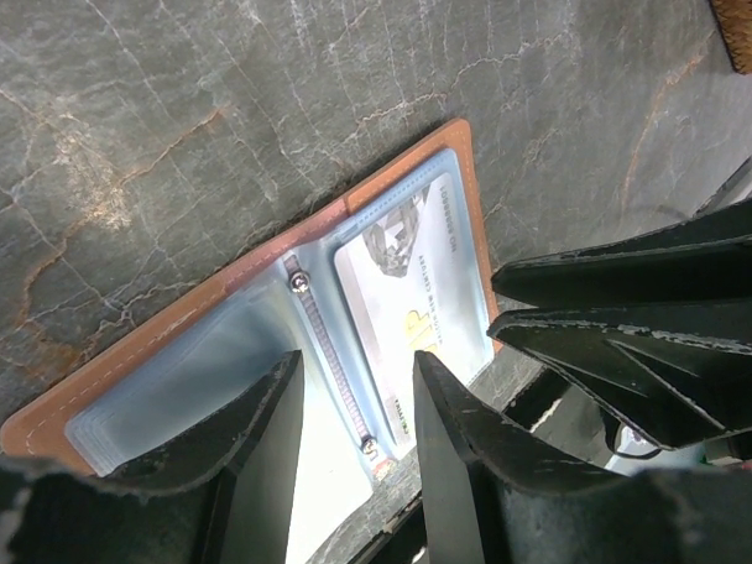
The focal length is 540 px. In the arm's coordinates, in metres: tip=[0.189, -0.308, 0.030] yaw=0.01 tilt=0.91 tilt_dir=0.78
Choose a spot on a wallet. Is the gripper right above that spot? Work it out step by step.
Wallet: pixel (361, 290)
Going straight down, the gripper lands at: (321, 349)
Error right in the picture ~ 0.015 m
Error up in the picture ~ 0.016 m
Picture right, in the arm's axes = (cos(yaw), sin(yaw)) = (cos(0.01), sin(0.01)) = (1.000, 0.010)
Picture up, in the arm's axes = (-sin(yaw), cos(yaw)) = (-0.010, 1.000)
Move = error right * picture right + error up * picture up = 0.015 * (1.000, 0.010) + 0.016 * (-0.010, 1.000) = (0.015, 0.016) m
Goal = tip + move = (0.189, -0.308) + (0.015, 0.016) = (0.204, -0.292) m
Distance to move = sqrt(0.015**2 + 0.016**2) = 0.022 m
Lined up (within 0.02 m)? 0.022 >= 0.02, so no
